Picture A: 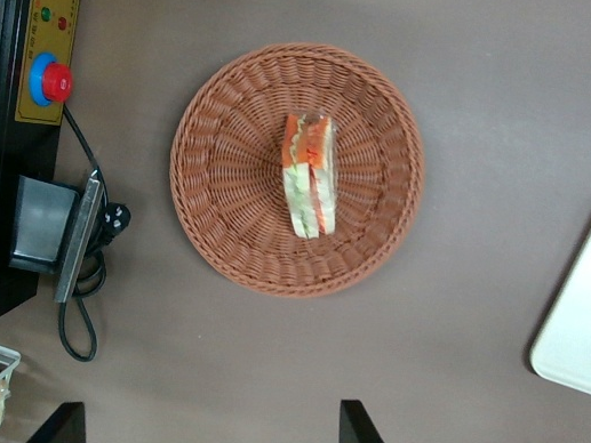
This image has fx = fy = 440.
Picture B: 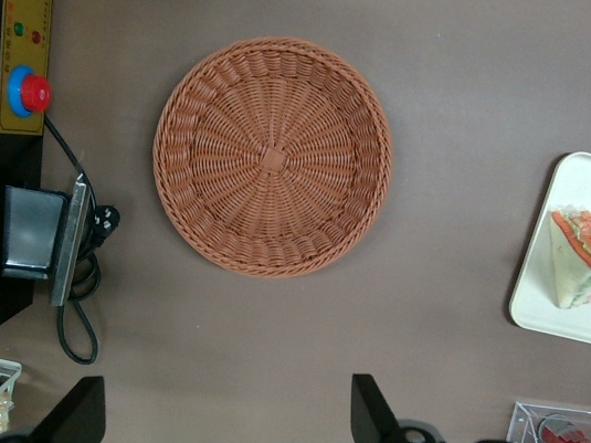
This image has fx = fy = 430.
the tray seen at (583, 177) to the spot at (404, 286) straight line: 0.296 m
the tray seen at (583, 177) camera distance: 0.608 m
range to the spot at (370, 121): 0.531 m
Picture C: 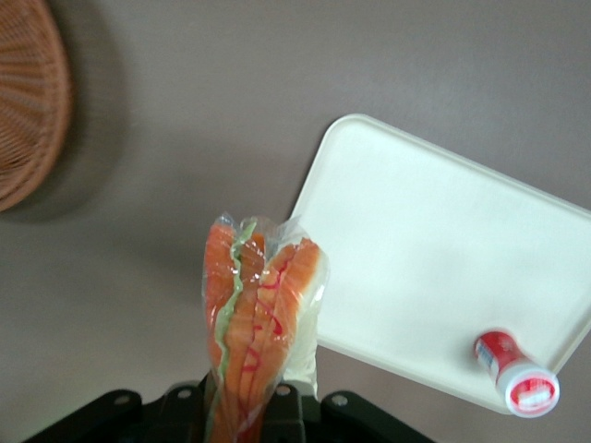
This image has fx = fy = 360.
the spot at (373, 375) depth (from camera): 0.460 m
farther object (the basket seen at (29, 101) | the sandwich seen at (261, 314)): The basket
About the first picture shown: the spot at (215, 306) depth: 0.589 m
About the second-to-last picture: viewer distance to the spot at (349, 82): 0.516 m
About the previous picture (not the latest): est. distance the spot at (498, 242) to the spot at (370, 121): 0.263 m
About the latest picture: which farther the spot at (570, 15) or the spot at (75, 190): The spot at (75, 190)
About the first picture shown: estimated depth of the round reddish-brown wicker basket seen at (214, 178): 0.550 m
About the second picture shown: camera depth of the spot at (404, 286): 0.618 m
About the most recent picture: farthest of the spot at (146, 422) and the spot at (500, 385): The spot at (500, 385)
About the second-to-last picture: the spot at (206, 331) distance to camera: 0.606 m
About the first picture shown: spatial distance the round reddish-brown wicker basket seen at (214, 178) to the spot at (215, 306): 0.172 m
